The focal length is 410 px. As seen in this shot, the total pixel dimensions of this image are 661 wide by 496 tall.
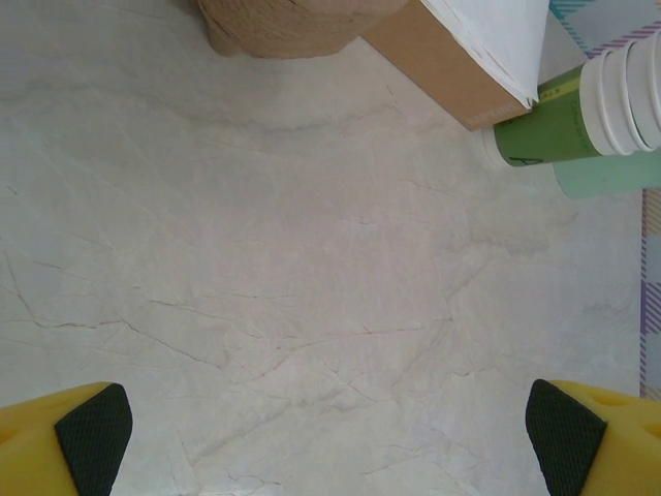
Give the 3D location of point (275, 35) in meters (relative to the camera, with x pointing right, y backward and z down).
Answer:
(-0.024, -0.194, -0.103)

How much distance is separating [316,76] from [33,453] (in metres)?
0.272

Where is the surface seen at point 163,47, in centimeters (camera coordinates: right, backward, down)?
(-8.9, -22.3, -11.2)

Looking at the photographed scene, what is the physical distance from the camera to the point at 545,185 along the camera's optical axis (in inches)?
18.79

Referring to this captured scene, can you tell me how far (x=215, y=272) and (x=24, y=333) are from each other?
0.302ft

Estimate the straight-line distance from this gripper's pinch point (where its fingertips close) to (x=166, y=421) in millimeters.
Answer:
154

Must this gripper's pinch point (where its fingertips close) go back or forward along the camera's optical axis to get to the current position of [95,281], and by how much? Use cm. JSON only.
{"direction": "forward", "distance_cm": 10.3}

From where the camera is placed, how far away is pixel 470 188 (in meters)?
0.385

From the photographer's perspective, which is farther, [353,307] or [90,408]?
[353,307]

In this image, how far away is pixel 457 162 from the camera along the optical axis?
37.6 centimetres

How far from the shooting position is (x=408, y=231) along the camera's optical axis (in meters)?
0.329

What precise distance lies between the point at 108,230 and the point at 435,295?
252mm

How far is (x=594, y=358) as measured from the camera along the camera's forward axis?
0.526 meters

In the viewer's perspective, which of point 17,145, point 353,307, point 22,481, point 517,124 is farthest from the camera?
point 517,124

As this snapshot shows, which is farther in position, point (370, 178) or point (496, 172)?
point (496, 172)

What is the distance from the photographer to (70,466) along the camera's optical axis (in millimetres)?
73

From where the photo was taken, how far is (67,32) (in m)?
0.195

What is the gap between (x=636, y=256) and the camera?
65.0cm

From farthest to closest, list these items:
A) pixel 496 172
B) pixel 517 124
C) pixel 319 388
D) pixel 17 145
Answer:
pixel 496 172, pixel 517 124, pixel 319 388, pixel 17 145

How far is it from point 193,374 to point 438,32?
11.00 inches

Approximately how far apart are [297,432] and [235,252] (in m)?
0.121

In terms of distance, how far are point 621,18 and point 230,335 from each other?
672 mm

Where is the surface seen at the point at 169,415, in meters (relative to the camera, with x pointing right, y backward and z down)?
(-0.081, -0.212, 0.088)

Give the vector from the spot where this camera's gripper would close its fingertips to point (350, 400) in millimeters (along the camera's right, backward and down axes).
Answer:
(17, -190, 70)

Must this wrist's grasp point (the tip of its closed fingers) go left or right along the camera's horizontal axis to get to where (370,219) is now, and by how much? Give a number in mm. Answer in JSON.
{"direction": "right", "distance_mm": 33}

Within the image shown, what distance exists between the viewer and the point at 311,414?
0.264 m

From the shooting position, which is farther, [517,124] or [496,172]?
[496,172]
